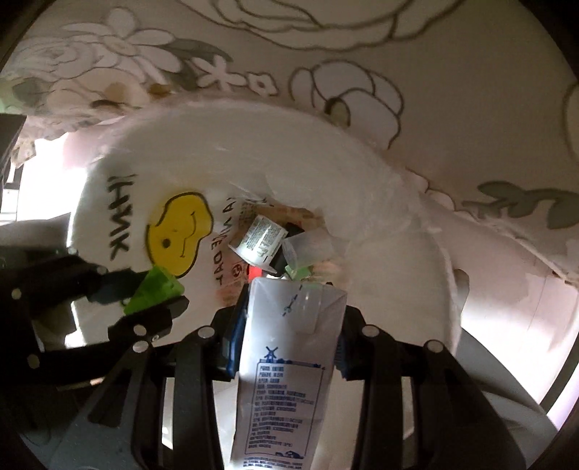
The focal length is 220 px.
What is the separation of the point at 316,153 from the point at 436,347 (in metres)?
0.090

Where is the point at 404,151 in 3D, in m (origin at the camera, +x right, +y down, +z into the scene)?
(0.043, -0.031, 0.069)

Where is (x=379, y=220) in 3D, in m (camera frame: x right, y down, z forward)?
(0.039, -0.007, 0.087)

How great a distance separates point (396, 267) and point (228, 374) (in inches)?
3.48

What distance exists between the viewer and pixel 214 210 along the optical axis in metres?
0.240

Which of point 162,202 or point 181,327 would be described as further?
point 181,327

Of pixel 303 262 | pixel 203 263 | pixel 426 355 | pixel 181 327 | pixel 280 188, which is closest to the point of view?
pixel 426 355

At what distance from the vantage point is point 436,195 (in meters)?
0.080

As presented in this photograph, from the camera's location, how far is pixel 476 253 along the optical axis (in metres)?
0.288

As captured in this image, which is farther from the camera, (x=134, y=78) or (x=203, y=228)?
(x=203, y=228)

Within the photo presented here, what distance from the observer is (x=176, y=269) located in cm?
22.8

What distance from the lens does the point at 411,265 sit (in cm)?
8.2

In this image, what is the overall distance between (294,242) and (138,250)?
0.198 m

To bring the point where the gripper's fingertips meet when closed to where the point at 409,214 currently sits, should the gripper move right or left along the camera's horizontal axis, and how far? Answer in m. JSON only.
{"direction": "right", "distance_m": 0.040}

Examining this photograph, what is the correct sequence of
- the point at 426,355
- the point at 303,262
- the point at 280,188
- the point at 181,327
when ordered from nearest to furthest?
1. the point at 426,355
2. the point at 280,188
3. the point at 181,327
4. the point at 303,262

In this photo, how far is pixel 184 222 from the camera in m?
0.215

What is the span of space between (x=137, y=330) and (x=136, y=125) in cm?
10.2

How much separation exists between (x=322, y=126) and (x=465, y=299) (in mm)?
407

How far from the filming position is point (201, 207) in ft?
0.725

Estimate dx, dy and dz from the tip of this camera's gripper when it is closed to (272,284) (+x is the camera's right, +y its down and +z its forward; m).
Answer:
(-0.006, -0.019, -0.049)

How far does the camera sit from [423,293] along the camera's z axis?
80 mm

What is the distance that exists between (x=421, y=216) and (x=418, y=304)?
0.160 feet

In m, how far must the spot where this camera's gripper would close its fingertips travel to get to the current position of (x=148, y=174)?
0.127

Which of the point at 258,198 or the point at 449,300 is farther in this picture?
the point at 258,198

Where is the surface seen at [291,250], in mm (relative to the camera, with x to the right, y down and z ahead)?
(6, 19, 306)

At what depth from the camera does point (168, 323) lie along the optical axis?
106mm

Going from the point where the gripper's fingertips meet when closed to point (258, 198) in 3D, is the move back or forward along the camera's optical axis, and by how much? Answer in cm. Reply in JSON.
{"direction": "forward", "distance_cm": 8.9}
